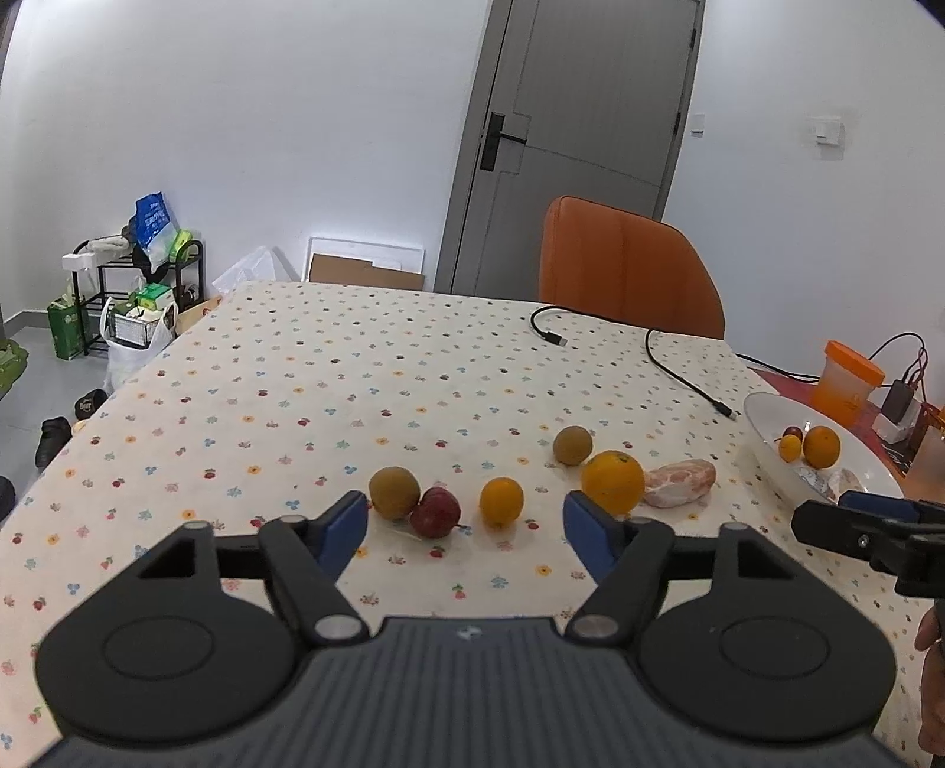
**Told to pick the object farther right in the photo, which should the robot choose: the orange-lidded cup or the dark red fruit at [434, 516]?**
the orange-lidded cup

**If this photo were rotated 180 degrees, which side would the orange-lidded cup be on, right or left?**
left

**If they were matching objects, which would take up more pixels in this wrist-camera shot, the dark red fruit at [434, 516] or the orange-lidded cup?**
the dark red fruit

